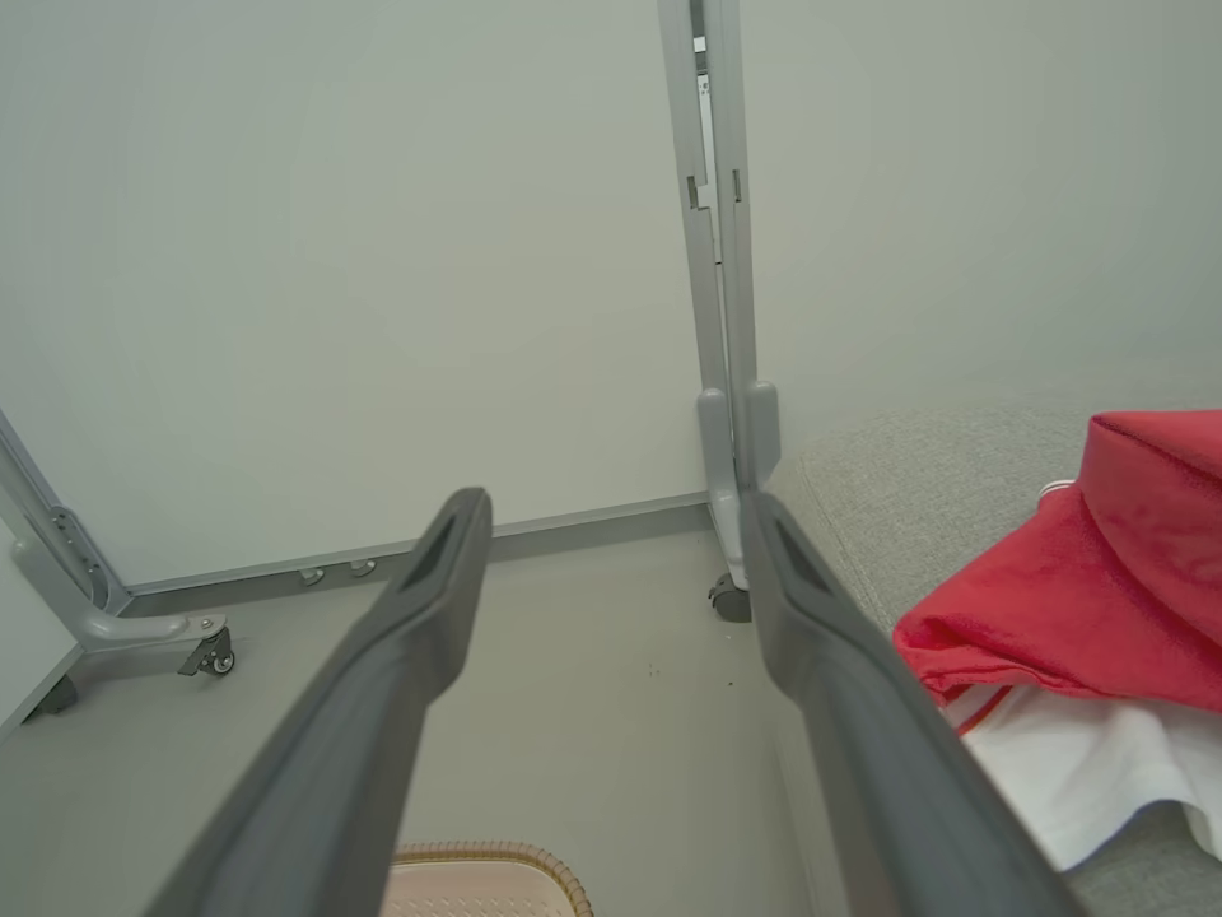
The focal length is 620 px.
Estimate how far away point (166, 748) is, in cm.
77.0
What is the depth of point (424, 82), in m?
0.663
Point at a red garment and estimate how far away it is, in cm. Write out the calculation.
Location: (1194, 587)
Endpoints: (1150, 413), (1150, 697)
Apparent size = 697 - 413 = 284 px
True size ≈ 9.7 cm
Depth = focal length × true size / apparent size = 620 × 9.7 / 284 = 21.2 cm
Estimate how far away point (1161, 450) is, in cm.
20.2
